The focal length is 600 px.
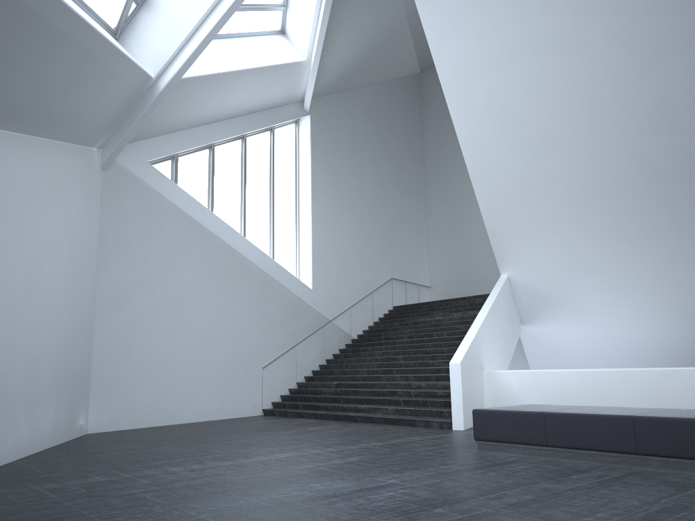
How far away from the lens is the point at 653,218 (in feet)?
40.3

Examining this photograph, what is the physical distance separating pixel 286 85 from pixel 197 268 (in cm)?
620

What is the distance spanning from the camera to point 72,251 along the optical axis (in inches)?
434

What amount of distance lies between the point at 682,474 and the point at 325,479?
12.4ft

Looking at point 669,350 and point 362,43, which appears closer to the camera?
point 669,350

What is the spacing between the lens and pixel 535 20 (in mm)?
10606

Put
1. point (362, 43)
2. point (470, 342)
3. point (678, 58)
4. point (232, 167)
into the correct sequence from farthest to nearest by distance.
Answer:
1. point (362, 43)
2. point (232, 167)
3. point (470, 342)
4. point (678, 58)

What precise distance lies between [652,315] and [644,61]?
6.93m

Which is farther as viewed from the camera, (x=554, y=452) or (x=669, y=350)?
(x=669, y=350)

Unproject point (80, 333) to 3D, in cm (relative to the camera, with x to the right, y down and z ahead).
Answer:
(-514, 141, 1159)

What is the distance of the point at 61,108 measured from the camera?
946cm

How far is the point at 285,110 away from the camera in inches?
746

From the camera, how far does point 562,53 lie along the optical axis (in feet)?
35.3

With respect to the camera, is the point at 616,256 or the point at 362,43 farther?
the point at 362,43

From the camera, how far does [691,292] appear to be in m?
13.2

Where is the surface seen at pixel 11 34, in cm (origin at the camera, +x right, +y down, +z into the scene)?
(-370, -249, 662)

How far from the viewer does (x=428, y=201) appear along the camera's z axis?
26819 mm

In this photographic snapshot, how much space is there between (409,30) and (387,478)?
1829 cm

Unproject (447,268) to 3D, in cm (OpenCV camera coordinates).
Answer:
(426, 36, 2558)

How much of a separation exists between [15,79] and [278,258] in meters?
11.6

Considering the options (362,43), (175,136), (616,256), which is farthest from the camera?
(362,43)

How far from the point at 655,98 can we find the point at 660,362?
8195mm

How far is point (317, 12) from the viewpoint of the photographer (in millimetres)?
14834
